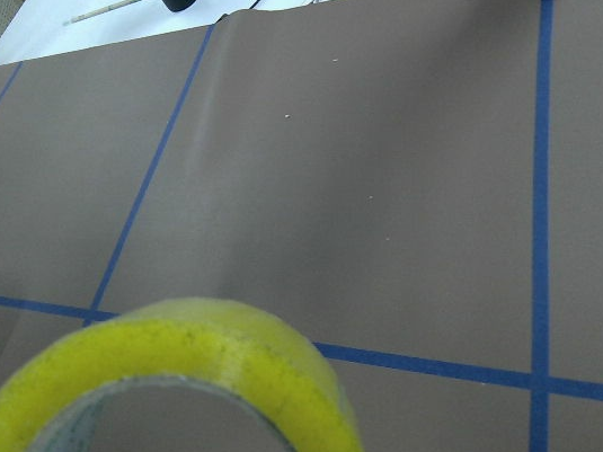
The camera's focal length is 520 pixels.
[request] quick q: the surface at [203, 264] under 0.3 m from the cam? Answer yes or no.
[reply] no
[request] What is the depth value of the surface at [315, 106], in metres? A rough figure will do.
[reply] Depth: 0.52 m.
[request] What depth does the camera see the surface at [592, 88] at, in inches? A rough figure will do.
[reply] It's about 16 in away.
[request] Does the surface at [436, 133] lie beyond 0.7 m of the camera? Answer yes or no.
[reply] no
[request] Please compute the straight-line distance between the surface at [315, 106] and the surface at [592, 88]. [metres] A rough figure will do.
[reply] That's roughly 0.24 m.
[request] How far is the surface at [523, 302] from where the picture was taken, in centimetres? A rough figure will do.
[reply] Close to 35 cm.
